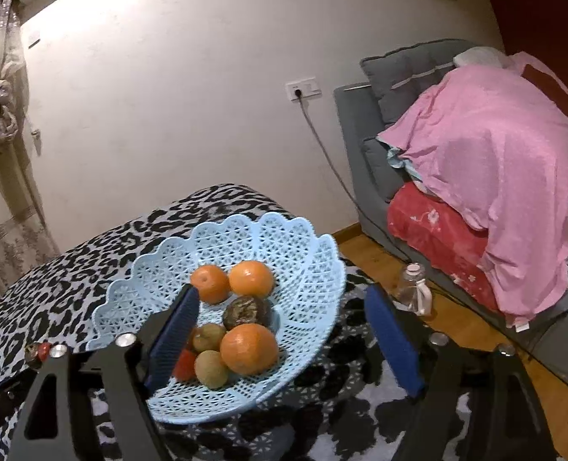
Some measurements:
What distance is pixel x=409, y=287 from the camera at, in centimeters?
89.9
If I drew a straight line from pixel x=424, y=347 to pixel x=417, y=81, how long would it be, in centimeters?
144.1
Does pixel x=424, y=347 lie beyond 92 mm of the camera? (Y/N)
N
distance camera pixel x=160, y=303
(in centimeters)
23.5
